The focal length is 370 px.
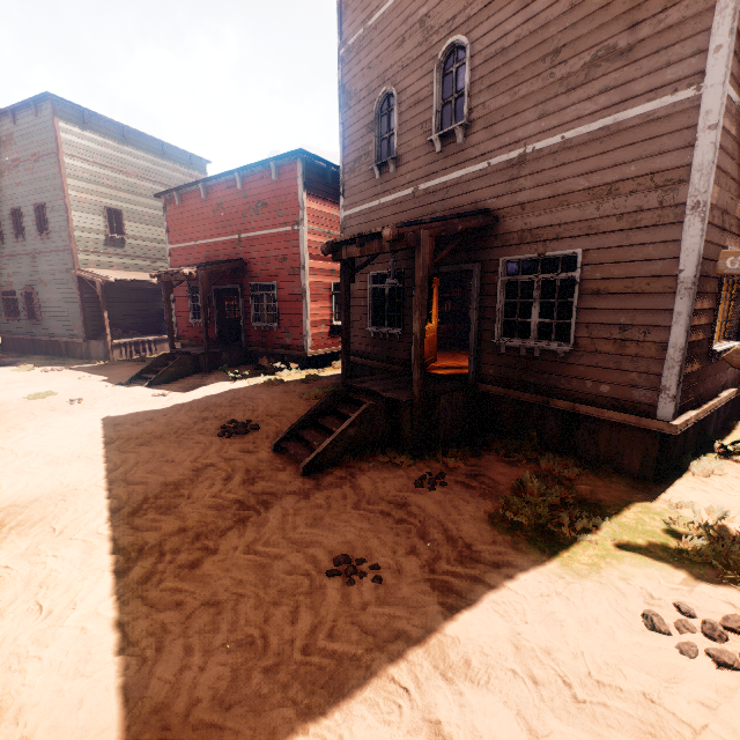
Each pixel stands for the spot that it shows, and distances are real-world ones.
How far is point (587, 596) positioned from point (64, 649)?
4.35 meters

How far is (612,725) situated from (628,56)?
277 inches

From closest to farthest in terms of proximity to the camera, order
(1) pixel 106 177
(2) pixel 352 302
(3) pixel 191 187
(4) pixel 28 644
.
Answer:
1. (4) pixel 28 644
2. (2) pixel 352 302
3. (3) pixel 191 187
4. (1) pixel 106 177

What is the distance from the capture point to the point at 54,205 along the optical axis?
647 inches

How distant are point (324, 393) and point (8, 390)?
10125mm

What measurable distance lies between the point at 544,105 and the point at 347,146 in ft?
18.6

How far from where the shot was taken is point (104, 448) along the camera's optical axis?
680 centimetres

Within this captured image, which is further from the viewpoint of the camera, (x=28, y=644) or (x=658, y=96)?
(x=658, y=96)

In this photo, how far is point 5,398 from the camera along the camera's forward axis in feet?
33.6

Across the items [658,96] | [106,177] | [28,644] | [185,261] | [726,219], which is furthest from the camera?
[106,177]

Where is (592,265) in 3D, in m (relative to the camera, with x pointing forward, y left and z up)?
(5.45, -3.28, 1.54)

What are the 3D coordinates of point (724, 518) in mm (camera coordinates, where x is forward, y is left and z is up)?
(4184, -4007, -1680)

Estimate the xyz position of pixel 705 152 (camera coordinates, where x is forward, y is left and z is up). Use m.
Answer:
(4.31, -3.91, 2.54)

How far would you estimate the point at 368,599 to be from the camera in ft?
10.9

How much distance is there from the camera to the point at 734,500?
476 cm

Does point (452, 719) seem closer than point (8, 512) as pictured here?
Yes

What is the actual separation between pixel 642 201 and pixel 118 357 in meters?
19.2

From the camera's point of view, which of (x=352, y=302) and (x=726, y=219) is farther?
(x=352, y=302)

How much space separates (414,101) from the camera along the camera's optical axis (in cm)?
785

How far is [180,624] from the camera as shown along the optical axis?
306cm

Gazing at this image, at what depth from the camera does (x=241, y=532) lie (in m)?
4.29

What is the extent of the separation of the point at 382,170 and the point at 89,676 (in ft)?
31.8

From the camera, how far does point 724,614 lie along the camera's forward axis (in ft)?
10.2
